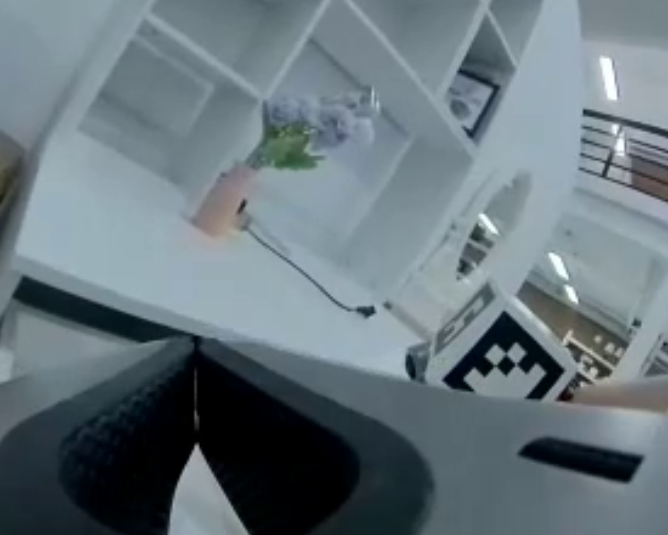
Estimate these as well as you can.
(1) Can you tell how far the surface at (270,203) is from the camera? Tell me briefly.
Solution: 1.031 m from the camera.
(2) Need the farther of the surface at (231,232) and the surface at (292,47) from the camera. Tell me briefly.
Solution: The surface at (231,232), it's more distant.
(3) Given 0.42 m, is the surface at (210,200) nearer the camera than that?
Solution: No.
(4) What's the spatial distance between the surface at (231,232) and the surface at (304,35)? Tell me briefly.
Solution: About 0.409 m, straight-line.
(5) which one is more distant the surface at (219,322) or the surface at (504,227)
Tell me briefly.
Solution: the surface at (504,227)
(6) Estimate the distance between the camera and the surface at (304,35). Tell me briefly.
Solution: It's roughly 0.590 m from the lens.
